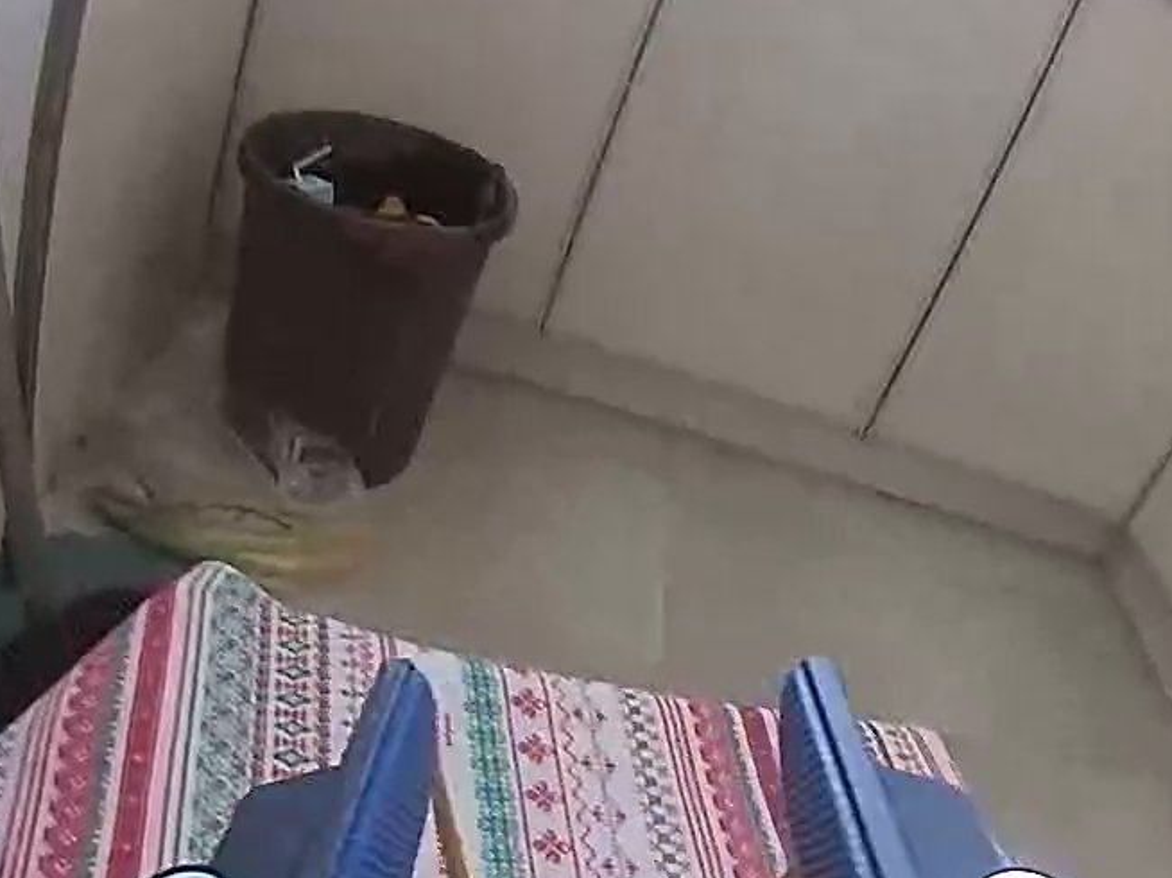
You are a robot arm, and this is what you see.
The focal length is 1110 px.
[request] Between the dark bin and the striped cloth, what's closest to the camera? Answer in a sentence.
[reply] Of the two, the dark bin and the striped cloth, the one nearest the camera is the striped cloth.
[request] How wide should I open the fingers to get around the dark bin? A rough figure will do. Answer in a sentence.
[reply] For the dark bin, the width is 21 cm.
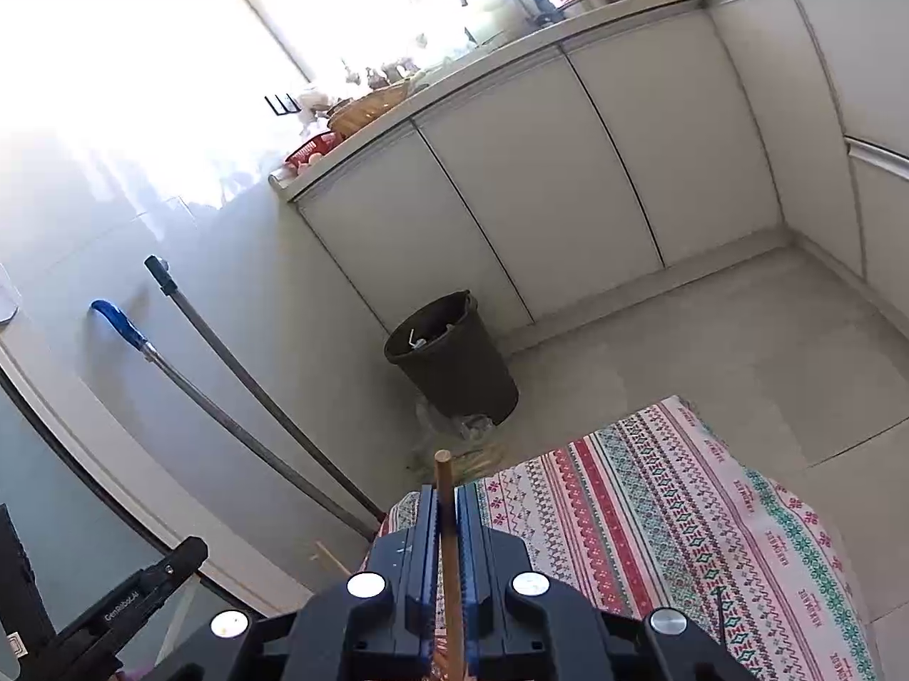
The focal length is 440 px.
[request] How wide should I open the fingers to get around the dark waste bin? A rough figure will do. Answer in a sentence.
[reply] For the dark waste bin, the width is 21 cm.
